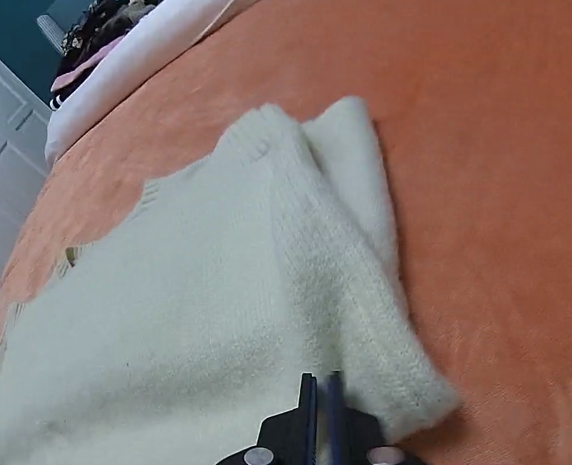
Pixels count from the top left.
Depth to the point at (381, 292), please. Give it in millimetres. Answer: Approximately 124 mm.
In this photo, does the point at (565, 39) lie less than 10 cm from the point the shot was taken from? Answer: No
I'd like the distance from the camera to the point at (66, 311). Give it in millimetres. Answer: Maybe 265 mm.
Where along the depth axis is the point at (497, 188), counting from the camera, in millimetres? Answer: 139 mm.
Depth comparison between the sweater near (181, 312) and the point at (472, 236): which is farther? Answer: The sweater near (181, 312).
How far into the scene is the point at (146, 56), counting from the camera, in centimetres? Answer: I'd say 90.3 cm.
